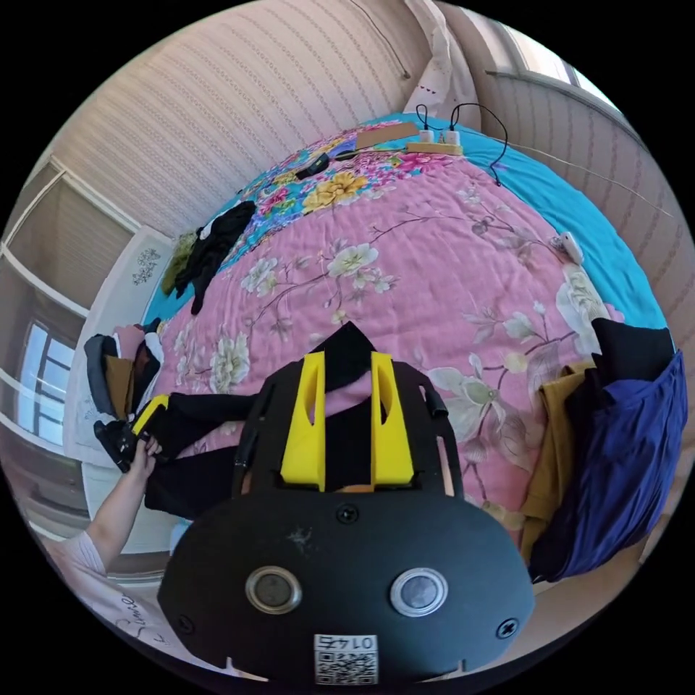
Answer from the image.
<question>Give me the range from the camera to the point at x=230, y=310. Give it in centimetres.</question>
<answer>49.3</answer>
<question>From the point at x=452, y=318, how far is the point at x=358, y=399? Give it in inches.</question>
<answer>6.8</answer>
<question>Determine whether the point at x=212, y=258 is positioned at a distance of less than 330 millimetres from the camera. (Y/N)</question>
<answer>N</answer>
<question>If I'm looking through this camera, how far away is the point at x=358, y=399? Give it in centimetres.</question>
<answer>27.1</answer>
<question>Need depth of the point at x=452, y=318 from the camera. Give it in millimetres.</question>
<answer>259</answer>
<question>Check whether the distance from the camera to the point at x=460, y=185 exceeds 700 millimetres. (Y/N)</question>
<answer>N</answer>
